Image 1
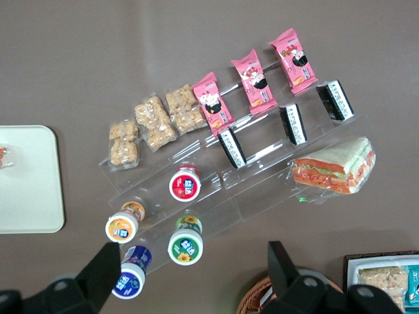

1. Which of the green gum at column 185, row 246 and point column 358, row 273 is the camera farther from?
Point column 358, row 273
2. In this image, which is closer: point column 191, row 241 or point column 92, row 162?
Point column 191, row 241
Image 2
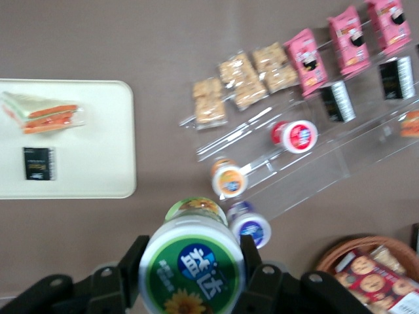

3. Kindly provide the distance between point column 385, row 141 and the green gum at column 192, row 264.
66.0 cm
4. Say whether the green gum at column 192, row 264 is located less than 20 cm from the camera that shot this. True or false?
True
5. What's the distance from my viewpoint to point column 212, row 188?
60.5 cm
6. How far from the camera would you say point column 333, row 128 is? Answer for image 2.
59.9 cm
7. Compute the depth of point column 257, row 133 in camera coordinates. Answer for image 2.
58.9 cm
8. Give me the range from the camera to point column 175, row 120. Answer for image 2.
57.7 cm
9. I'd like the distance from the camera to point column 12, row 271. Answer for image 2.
60.4 cm
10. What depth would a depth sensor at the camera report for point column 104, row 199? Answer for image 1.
62.2 cm
